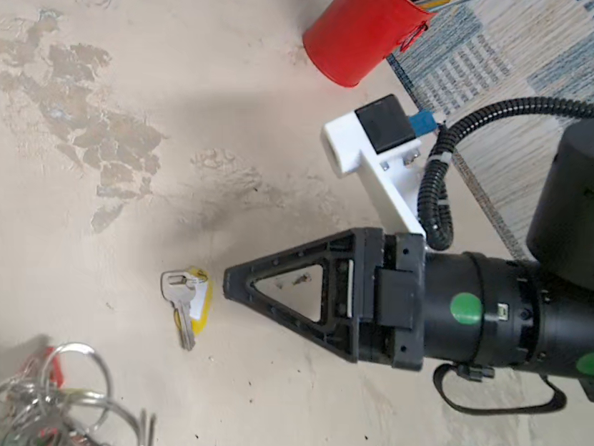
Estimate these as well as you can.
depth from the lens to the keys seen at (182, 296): 13.4 inches
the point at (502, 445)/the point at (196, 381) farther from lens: The point at (502, 445)
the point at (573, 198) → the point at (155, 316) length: 9.1 inches
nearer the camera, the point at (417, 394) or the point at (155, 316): The point at (155, 316)
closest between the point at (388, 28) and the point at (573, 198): The point at (573, 198)
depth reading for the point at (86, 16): 15.8 inches
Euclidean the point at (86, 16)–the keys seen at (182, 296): 10.2 inches
